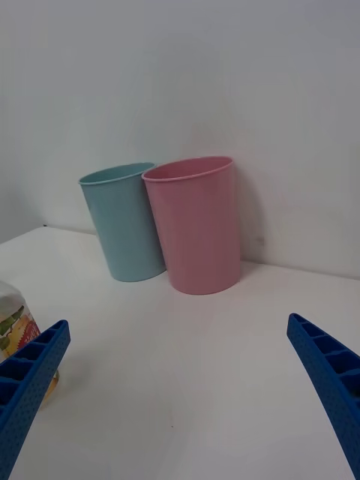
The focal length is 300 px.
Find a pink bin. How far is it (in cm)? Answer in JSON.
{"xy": [195, 226], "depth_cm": 48.9}
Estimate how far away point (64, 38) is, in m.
0.678
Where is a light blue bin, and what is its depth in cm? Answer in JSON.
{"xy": [124, 223], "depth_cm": 57.9}
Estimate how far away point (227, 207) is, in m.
0.497
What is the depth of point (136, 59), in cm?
58.8
